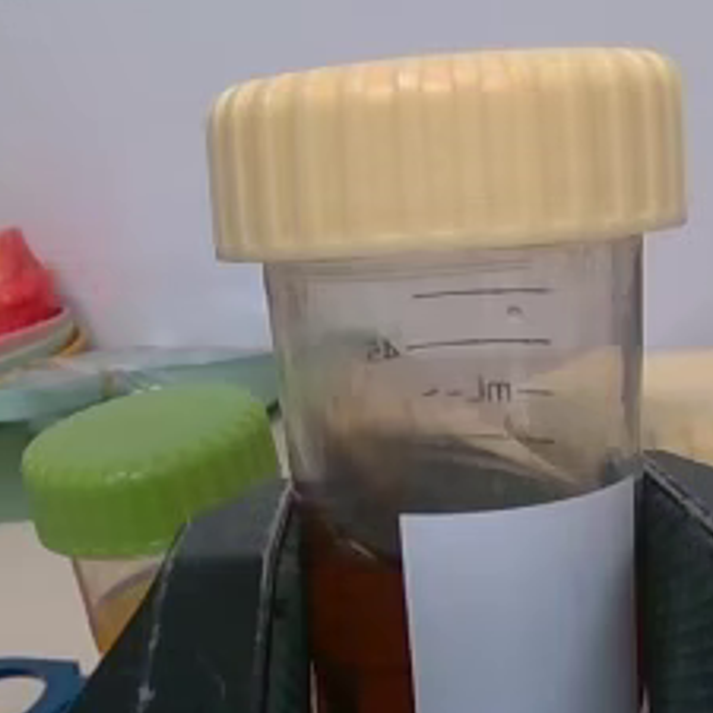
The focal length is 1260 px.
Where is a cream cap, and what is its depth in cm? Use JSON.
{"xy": [483, 147], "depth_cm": 7.7}
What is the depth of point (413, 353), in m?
0.082
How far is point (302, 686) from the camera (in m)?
0.083
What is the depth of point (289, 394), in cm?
9.0
